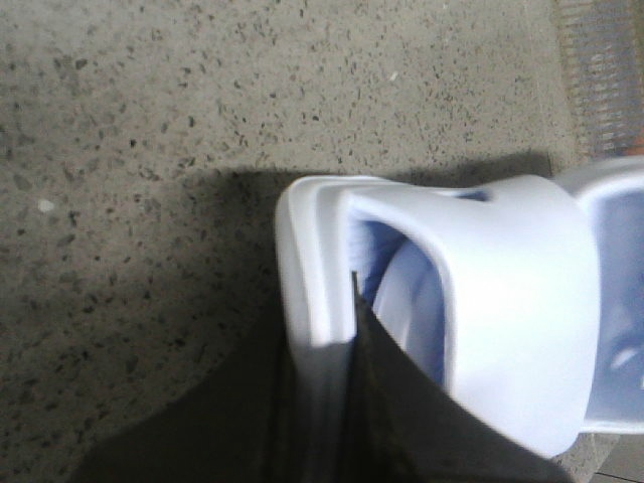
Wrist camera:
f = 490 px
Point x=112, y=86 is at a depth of 12.5cm.
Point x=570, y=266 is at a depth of 16.9cm.
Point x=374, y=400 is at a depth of 7.6cm.
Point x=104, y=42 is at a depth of 12.6cm.
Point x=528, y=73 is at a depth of 31.4cm.
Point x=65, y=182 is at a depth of 11.5cm.
